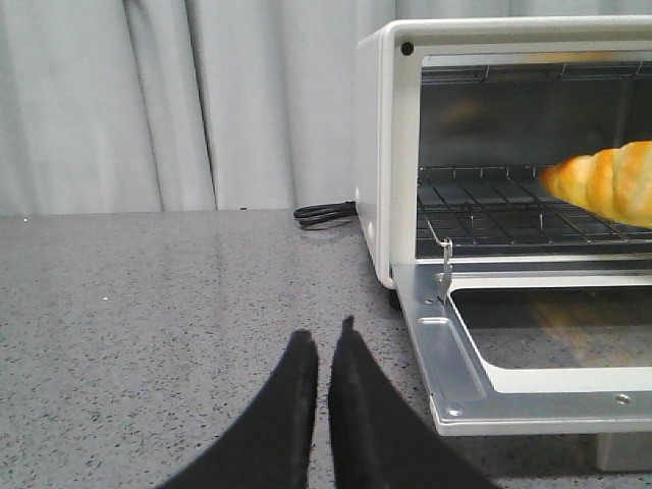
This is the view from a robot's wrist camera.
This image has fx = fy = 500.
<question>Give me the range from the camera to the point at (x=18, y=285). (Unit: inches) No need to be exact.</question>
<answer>About 18 inches.</answer>
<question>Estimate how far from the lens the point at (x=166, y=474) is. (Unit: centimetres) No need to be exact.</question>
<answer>About 24 centimetres.</answer>
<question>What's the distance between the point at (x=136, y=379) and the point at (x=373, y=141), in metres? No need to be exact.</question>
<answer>About 0.22 metres.</answer>
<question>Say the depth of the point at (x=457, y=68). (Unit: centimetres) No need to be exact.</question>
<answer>About 35 centimetres.</answer>
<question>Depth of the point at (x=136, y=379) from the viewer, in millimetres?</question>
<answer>About 310 millimetres.</answer>
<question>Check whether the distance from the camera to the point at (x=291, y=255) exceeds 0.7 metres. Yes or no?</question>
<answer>No.</answer>
